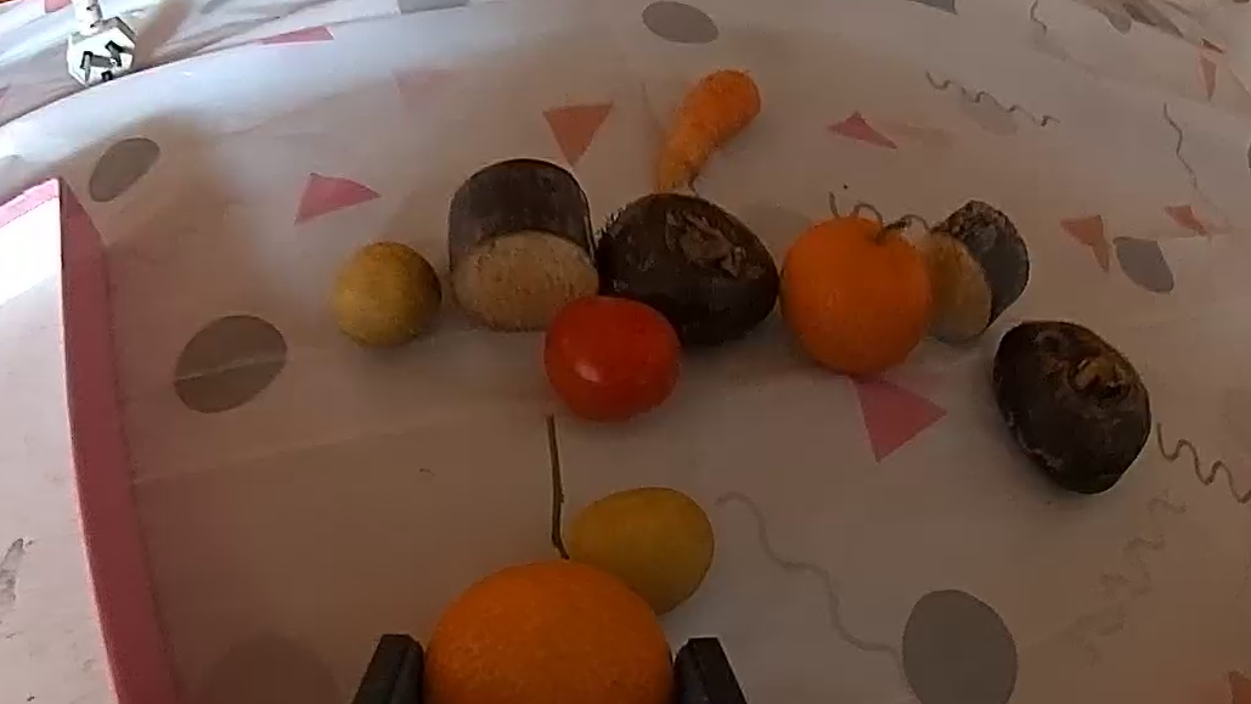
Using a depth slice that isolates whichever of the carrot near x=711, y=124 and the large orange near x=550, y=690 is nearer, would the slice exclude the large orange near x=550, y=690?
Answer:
No
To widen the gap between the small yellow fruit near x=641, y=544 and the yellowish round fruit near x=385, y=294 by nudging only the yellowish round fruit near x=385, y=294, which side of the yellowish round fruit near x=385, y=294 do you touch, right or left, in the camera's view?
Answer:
Right
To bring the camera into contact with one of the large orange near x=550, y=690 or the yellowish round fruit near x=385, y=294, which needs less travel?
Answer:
The large orange
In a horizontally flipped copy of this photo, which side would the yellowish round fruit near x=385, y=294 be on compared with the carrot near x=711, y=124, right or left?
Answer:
Right
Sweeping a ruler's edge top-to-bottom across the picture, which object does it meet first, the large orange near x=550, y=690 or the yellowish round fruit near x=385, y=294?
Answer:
The yellowish round fruit
